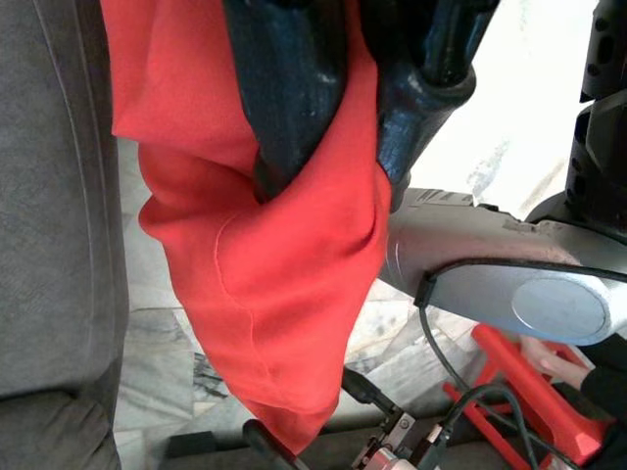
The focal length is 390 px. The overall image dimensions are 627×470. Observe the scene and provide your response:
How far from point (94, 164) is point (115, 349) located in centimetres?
25.6

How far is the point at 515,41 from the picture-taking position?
0.90 m

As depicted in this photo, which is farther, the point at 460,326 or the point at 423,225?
the point at 460,326

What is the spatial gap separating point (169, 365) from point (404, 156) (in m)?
1.10

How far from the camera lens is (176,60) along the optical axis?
0.08 metres

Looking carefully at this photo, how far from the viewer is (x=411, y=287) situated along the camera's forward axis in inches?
13.19

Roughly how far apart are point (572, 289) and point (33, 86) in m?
0.43

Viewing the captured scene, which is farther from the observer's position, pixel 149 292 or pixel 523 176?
pixel 523 176

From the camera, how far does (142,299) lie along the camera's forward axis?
91.4 cm

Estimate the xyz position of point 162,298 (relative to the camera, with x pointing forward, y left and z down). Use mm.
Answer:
(928, 367, 151)

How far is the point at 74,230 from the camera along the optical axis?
0.39 m

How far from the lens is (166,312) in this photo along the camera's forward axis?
94.3cm

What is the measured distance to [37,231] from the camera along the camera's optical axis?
35.9 centimetres

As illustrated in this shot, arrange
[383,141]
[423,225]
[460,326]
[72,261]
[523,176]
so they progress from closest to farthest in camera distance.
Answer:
[383,141] < [423,225] < [72,261] < [523,176] < [460,326]

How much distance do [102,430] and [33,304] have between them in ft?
0.56

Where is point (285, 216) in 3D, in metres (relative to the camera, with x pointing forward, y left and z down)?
(0.069, 0.005, -0.003)

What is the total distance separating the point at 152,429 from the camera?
1.11 metres

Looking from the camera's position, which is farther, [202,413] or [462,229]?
[202,413]

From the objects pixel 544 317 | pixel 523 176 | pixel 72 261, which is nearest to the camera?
pixel 544 317

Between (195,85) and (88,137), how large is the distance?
35.7cm

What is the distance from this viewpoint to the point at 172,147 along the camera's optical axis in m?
0.09

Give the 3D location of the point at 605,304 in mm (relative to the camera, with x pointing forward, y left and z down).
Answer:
(250, -189, 45)

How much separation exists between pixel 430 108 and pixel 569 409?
1.29 metres
